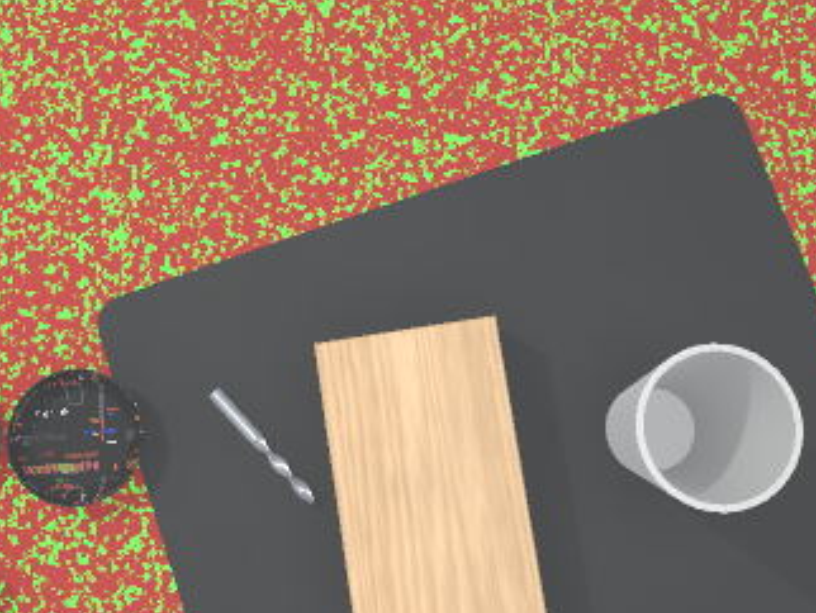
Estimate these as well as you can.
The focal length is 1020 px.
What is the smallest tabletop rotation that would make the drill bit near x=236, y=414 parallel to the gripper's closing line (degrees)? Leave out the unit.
47
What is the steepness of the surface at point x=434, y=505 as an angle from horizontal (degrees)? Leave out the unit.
0
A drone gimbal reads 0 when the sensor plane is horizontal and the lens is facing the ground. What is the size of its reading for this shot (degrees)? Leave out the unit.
7
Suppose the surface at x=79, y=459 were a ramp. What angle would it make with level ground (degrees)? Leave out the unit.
0
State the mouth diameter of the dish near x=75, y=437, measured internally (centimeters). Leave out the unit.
6.5
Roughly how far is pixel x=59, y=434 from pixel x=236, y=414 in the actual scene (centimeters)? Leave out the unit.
9.0
